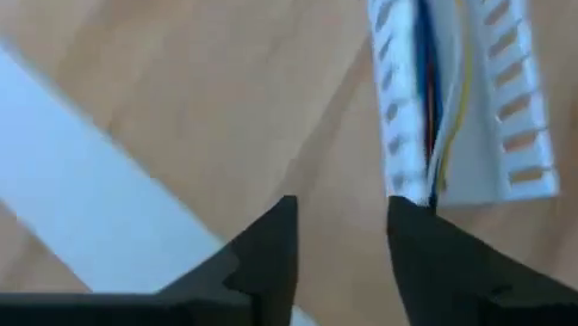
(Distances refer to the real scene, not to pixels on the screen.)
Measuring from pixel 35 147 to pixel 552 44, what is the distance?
27.6cm

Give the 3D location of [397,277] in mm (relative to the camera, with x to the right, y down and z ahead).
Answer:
(27, 29, 97)

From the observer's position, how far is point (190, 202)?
199 mm

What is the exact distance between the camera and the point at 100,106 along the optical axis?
208mm

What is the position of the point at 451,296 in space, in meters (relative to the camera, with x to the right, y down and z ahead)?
(0.029, 0.024, 0.068)

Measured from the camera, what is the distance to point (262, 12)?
8.13 inches

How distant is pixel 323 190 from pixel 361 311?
6.1 centimetres

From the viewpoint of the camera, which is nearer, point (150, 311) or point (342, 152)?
point (150, 311)

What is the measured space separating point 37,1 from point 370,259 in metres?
0.230

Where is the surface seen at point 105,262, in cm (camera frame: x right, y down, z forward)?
(-9.1, 4.9, 19.7)

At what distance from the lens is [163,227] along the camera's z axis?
0.647 feet

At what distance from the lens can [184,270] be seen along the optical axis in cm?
19.5

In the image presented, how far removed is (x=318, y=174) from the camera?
19.5cm

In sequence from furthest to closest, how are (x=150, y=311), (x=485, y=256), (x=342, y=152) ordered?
(x=342, y=152) → (x=485, y=256) → (x=150, y=311)

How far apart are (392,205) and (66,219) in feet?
0.568

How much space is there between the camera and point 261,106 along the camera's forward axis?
0.659 ft

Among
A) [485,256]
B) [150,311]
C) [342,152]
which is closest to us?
[150,311]

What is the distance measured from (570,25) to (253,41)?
0.550 ft

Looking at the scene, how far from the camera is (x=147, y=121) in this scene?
20.5 centimetres

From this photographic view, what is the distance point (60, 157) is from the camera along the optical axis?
205mm

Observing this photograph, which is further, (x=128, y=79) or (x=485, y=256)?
(x=128, y=79)

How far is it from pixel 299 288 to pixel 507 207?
110 mm

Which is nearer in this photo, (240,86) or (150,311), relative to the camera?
(150,311)
